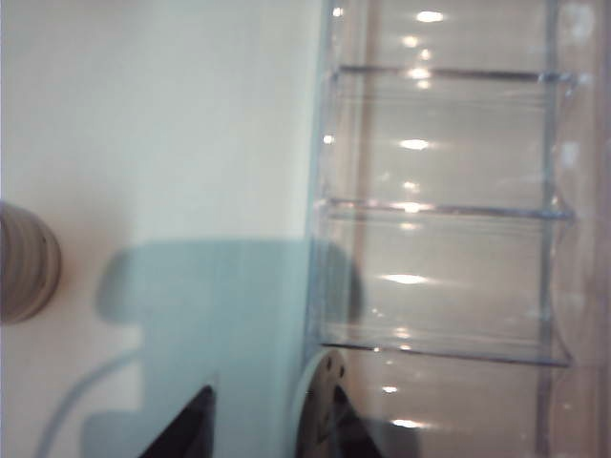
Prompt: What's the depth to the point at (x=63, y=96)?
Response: 15.0 cm.

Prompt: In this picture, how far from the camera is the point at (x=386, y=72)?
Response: 14.2 cm.

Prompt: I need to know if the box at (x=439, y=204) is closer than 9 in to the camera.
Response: Yes.

